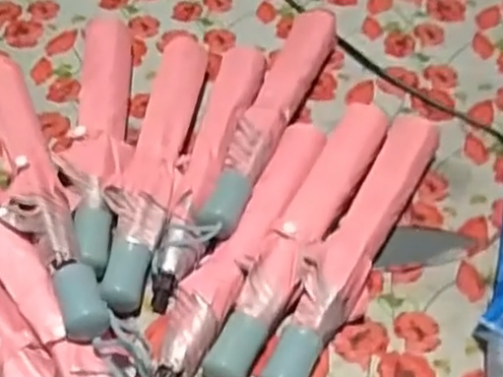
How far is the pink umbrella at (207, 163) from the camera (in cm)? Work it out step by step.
Opposite edges: (251, 47), (158, 313)
Real size ~ 28.4 cm
Size in pixels = sqrt((251 - 158)**2 + (313 - 47)**2) = 282 px
Focal length ~ 680 px
Distance from the camera = focal length * real size / size in pixels = 680 * 28.4 / 282 = 68.5 cm
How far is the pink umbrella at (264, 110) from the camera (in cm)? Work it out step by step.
Opposite edges: (323, 10), (207, 224)
Real size ~ 25.6 cm
Size in pixels = sqrt((323 - 207)**2 + (224 - 10)**2) = 243 px
Distance from the camera = focal length * real size / size in pixels = 680 * 25.6 / 243 = 71.6 cm
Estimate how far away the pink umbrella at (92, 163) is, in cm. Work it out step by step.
Opposite edges: (128, 29), (78, 248)
Real size ~ 23.5 cm
Size in pixels = sqrt((128 - 78)**2 + (248 - 29)**2) = 225 px
Distance from the camera = focal length * real size / size in pixels = 680 * 23.5 / 225 = 71.0 cm
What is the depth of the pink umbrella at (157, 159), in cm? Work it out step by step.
Opposite edges: (182, 36), (109, 308)
Real size ~ 28.8 cm
Size in pixels = sqrt((182 - 109)**2 + (308 - 36)**2) = 282 px
Distance from the camera = focal length * real size / size in pixels = 680 * 28.8 / 282 = 69.4 cm
